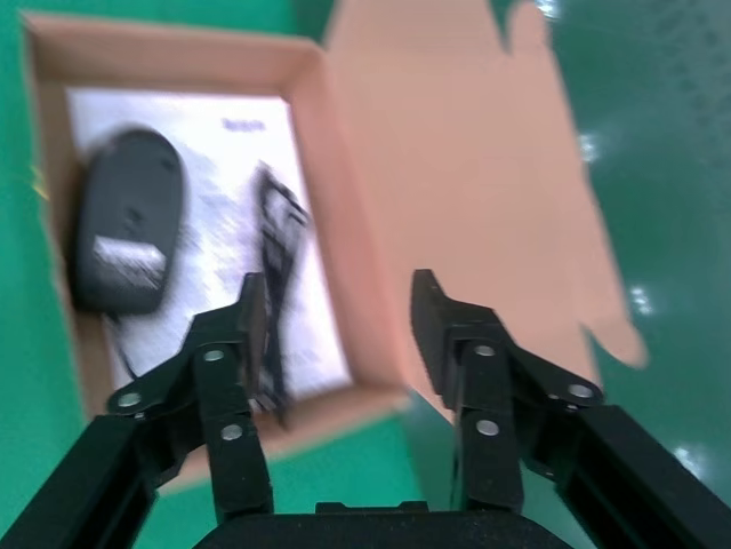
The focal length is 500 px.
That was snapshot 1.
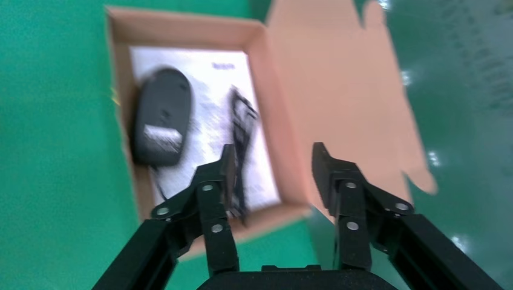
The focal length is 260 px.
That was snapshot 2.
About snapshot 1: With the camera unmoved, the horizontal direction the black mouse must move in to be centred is right.
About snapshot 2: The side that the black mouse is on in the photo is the left.
